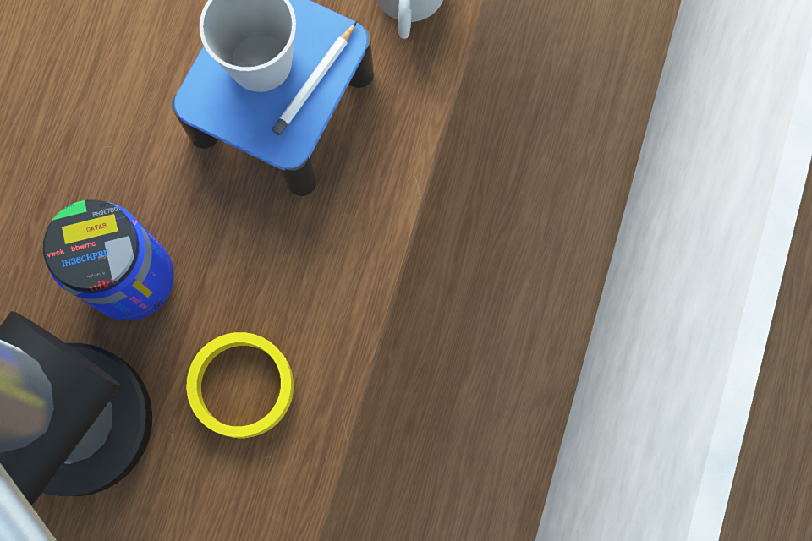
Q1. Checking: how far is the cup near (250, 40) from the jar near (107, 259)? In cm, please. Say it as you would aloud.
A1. twenty-four centimetres

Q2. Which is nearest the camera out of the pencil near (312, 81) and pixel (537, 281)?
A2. the pencil near (312, 81)

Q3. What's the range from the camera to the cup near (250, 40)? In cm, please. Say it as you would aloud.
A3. one hundred seven centimetres

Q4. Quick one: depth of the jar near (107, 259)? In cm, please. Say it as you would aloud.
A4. ninety-eight centimetres

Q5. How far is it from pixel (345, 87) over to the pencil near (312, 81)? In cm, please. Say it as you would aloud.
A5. three centimetres

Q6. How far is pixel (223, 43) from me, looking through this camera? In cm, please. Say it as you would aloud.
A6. one hundred four centimetres

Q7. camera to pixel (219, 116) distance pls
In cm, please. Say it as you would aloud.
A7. one hundred six centimetres

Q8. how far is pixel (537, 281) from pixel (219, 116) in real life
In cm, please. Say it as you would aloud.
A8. eighty-three centimetres

